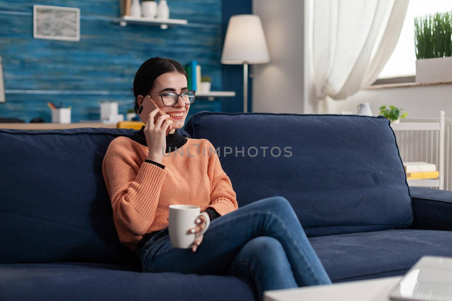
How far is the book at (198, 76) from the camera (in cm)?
403.5
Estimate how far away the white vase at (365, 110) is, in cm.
295.5
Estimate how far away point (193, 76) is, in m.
3.98
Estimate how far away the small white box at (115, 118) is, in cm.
374.2
